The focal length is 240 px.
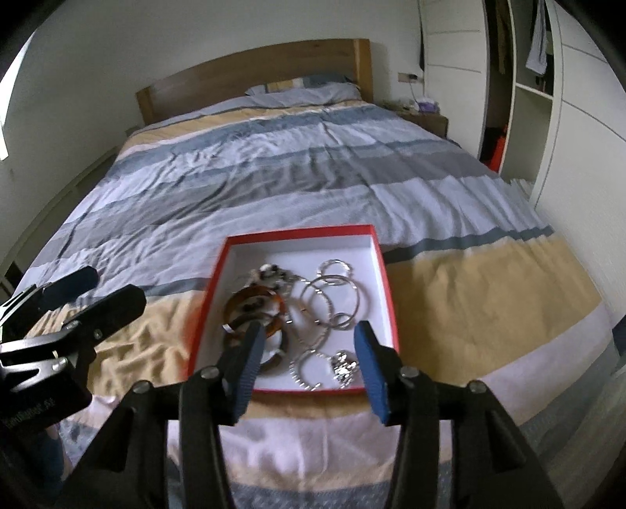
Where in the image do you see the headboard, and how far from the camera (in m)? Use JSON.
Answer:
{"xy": [254, 74], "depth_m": 1.299}

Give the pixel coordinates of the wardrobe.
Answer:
(555, 117)

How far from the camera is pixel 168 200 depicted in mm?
525

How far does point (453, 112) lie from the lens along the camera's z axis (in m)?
1.223

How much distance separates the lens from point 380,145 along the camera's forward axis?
1.970 ft

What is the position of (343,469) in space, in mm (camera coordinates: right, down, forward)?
(29, 174, 146)

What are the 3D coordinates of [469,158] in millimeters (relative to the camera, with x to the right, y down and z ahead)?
(439, -289, 507)

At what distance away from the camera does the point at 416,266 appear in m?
0.286

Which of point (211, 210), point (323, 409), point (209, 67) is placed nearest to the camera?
point (323, 409)

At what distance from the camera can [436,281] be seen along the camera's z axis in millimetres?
265

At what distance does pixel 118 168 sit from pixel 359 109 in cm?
136.6

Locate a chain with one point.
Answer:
[309, 368]

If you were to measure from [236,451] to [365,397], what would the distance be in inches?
5.14

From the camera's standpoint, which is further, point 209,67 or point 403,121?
point 209,67

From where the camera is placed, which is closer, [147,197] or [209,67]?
[147,197]

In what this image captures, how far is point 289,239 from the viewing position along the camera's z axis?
1.075 feet

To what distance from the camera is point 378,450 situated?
15.6cm

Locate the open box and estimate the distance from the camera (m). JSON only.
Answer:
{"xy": [382, 281], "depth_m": 0.260}

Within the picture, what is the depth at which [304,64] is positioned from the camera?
4.197 ft

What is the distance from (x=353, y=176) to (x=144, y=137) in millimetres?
1479

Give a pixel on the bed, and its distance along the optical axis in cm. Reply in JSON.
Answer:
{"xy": [273, 177], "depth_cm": 51.7}

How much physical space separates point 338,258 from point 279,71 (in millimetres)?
1702
